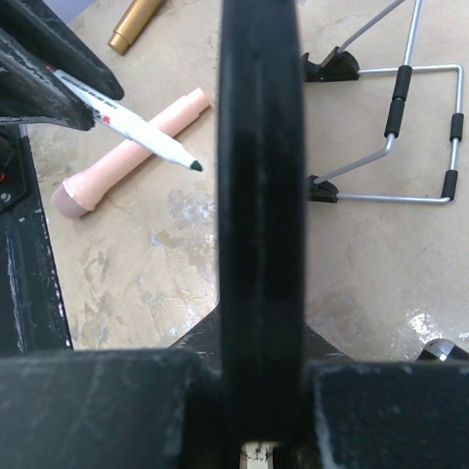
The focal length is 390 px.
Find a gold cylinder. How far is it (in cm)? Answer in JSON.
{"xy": [132, 19], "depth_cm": 59.0}
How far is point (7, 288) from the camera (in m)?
0.50
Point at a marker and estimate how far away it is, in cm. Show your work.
Position in the image: (108, 111)
Edge pixels: (69, 89), (201, 167)
Size in the image = √((201 - 69)² + (167 - 89)²) = 153 px
True size ≈ 5.8 cm
Distance = focal length × true size / size in the image = 390 × 5.8 / 153 = 14.8 cm
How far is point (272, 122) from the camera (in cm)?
4.7
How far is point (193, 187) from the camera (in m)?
0.45
